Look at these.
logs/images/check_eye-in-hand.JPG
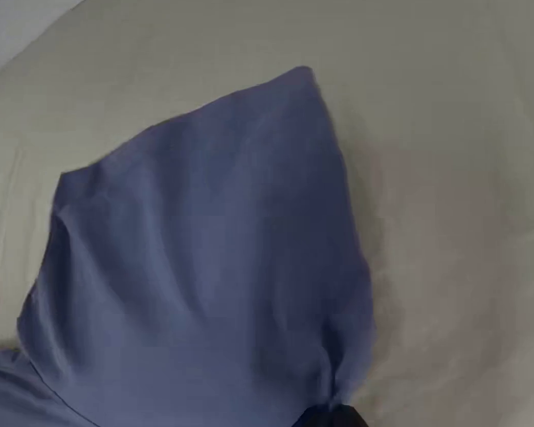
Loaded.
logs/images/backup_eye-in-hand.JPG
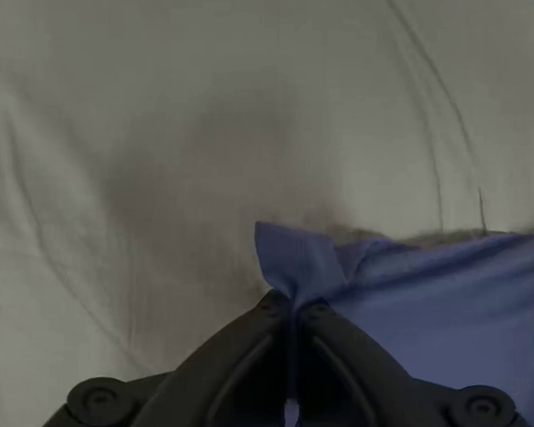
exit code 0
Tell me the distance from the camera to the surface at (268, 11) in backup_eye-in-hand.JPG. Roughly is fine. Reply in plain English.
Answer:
The depth is 156 mm.
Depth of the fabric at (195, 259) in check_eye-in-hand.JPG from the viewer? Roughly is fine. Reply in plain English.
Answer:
Its depth is about 149 mm.
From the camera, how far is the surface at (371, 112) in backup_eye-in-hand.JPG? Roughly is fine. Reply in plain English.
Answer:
That's 143 mm.
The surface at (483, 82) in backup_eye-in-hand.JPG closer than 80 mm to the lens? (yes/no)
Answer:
No
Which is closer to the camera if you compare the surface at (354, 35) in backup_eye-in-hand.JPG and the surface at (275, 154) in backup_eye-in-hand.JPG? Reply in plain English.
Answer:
Going with the surface at (275, 154) in backup_eye-in-hand.JPG.
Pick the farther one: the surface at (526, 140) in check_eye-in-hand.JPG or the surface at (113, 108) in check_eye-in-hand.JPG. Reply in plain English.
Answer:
The surface at (113, 108) in check_eye-in-hand.JPG, it's more distant.
